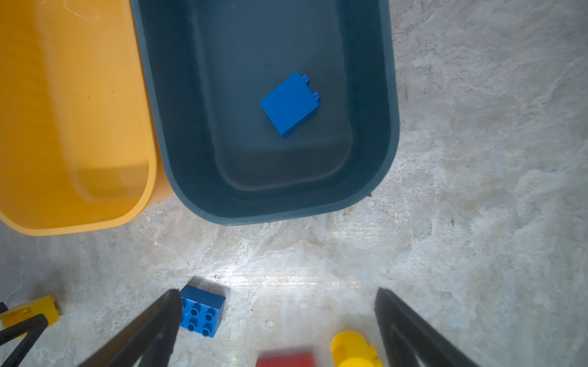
the spot at pixel <272, 176> range from camera - 8 inches
the spot at pixel <215, 88> range from camera - 8 inches
the spot at pixel <341, 313> range from camera - 8 inches
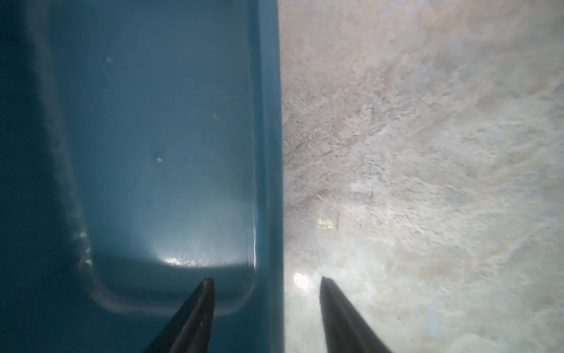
the spot at pixel <415, 95> range from camera - 5 inches
the spot at pixel <475, 244> range from camera - 5 inches
the spot at pixel <300, 227> range from camera - 5 inches
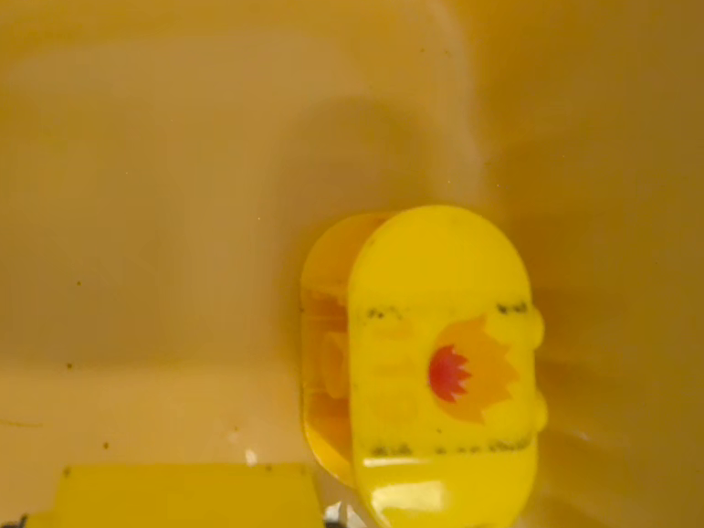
the spot at pixel <320, 330> range from camera - 6 inches
the spot at pixel <228, 357> range from camera - 6 inches
the spot at pixel <226, 428> range from camera - 6 inches
